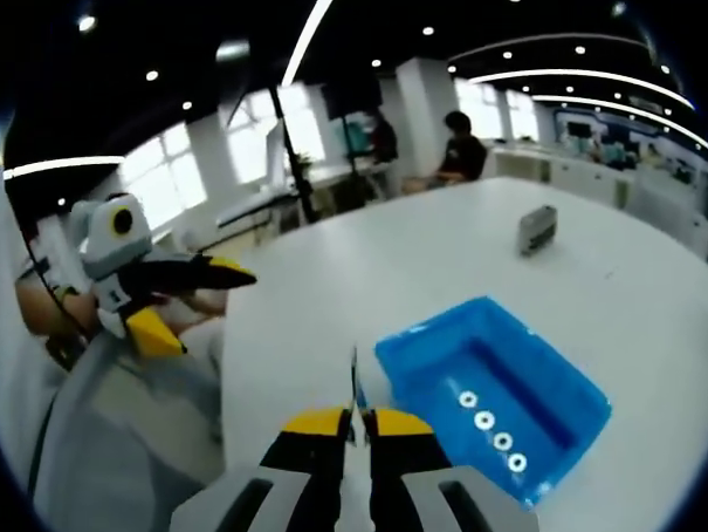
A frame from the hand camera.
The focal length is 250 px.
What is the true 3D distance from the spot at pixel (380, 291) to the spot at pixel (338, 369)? It's about 14.7cm.
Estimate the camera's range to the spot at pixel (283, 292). Approximately 42.0cm.
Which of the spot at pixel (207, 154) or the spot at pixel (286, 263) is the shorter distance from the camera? Pretty sure it's the spot at pixel (286, 263).
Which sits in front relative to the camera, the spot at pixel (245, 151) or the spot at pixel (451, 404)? The spot at pixel (451, 404).
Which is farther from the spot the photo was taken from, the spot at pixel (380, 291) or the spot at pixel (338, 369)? The spot at pixel (380, 291), I'd say.
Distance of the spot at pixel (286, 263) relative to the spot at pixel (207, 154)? Roughly 371.3cm.
